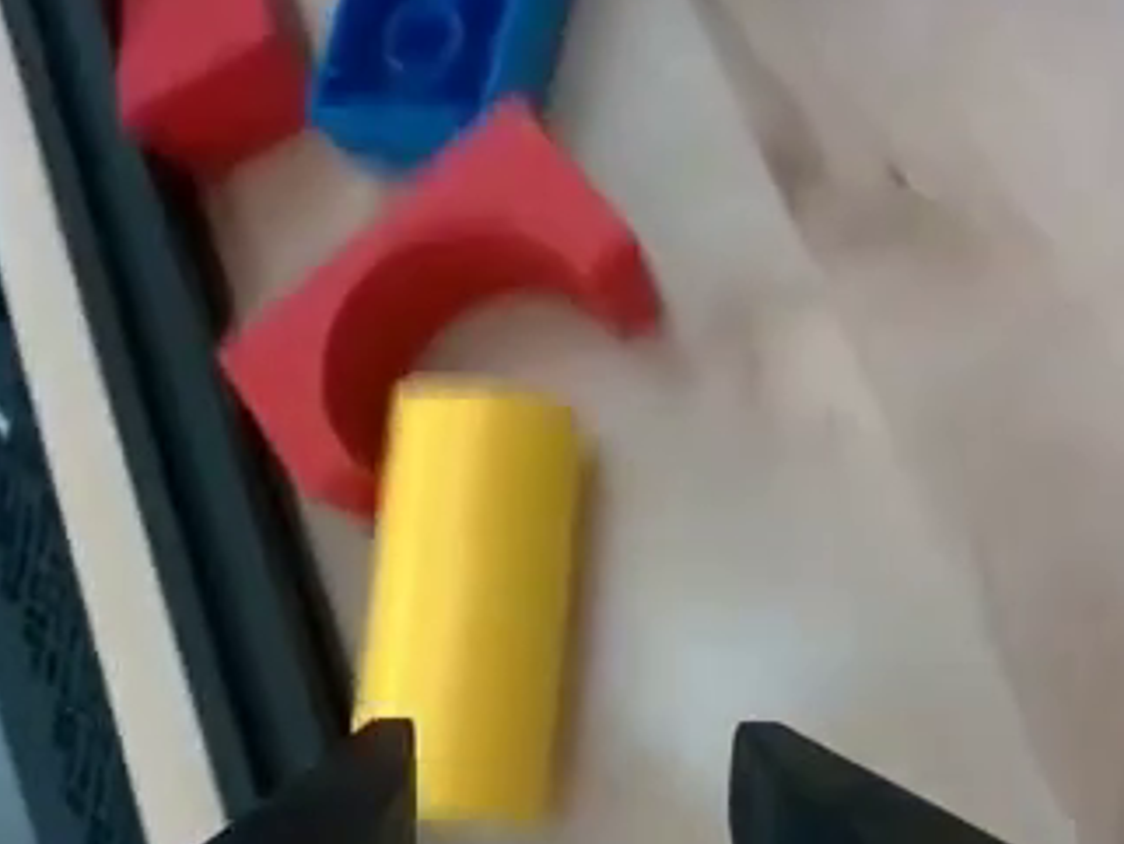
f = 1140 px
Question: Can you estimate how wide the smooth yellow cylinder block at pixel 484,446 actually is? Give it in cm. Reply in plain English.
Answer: About 2.9 cm, judging by the image.

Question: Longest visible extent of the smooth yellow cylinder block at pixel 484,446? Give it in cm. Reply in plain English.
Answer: Probably 6.0 cm.

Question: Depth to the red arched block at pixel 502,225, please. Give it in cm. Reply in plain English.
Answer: 16.4 cm from the camera.

